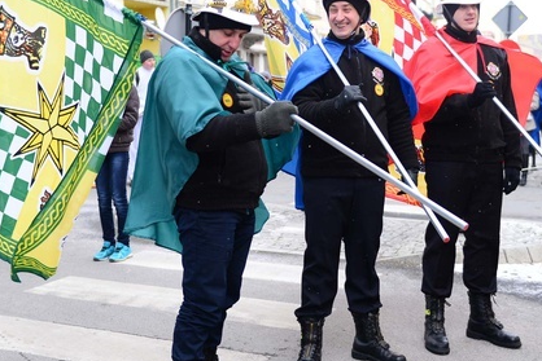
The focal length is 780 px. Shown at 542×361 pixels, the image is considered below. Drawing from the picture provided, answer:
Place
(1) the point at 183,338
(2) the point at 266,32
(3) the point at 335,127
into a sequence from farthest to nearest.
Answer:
1. (2) the point at 266,32
2. (3) the point at 335,127
3. (1) the point at 183,338

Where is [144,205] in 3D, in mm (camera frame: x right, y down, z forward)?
(-610, 118, 3744)

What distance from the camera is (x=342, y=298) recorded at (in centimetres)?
603

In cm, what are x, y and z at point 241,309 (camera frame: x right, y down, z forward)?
(-21, 93, 562)

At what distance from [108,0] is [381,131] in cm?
175

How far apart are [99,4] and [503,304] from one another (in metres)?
3.72

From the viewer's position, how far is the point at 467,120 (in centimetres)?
493

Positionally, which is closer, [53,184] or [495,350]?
[53,184]

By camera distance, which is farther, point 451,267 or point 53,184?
point 451,267

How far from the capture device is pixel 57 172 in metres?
3.79

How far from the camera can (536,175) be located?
15.2m

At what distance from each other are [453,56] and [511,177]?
901 mm

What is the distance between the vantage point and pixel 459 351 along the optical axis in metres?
4.80

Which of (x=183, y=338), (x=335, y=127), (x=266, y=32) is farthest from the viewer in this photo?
(x=266, y=32)

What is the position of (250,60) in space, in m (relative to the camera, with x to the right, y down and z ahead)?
(-1.05, -6.29, 40.35)

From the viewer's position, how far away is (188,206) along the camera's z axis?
143 inches

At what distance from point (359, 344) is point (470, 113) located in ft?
5.18

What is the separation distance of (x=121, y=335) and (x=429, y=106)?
2.42 m

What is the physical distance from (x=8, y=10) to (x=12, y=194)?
884 mm

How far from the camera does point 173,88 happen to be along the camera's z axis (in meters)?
3.43

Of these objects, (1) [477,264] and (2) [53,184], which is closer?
(2) [53,184]

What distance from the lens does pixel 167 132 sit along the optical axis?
3.66 metres

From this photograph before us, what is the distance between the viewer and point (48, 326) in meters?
5.11
